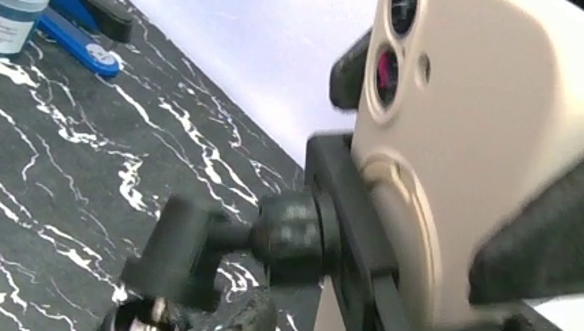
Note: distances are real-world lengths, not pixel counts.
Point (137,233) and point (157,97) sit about 8 inches from each other.
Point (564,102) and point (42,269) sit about 16 inches from each other.
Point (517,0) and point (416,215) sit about 2 inches from each other.
